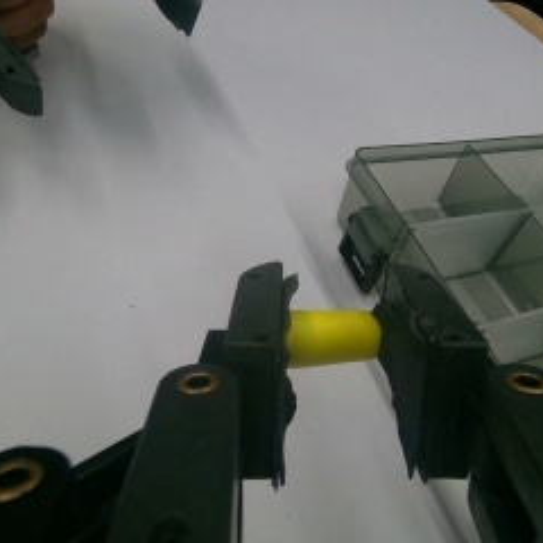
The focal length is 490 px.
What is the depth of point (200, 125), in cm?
28.3
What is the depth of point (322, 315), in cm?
10.4
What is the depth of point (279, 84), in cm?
32.7
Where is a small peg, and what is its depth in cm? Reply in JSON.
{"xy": [333, 338], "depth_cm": 10.0}
